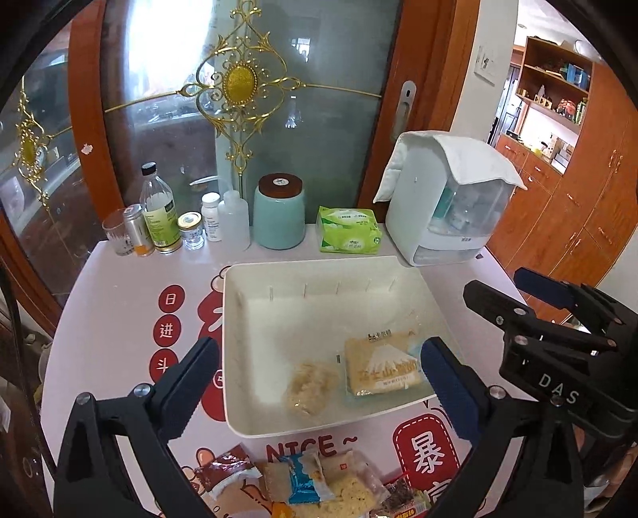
Q: what's the gap in depth from point column 140, row 375 to point column 448, row 140
a) 35 mm
b) 23 mm
c) 51 mm
d) 76 mm
A: c
Q: Is the gap between the camera and point column 409, row 246 smaller than 800 mm?
a) Yes
b) No
A: a
Q: Tell me the distance from the camera to point column 279, row 214.
a) 760 mm
b) 444 mm
c) 1300 mm
d) 260 mm
A: b
Q: Checking: how far is point column 281, row 218 from point column 247, row 81?
a) 75 mm
b) 279 mm
c) 538 mm
d) 145 mm
A: b
Q: is point column 509, row 141 behind point column 281, row 218 depth-wise
a) No
b) Yes
A: b
Q: Please report the distance between the lens and point column 247, row 81.
a) 1327 mm
b) 669 mm
c) 338 mm
d) 2632 mm
A: c
Q: I'm wondering how far point column 140, row 375 is from point column 409, row 246.
a) 554 mm
b) 162 mm
c) 300 mm
d) 1025 mm
A: a
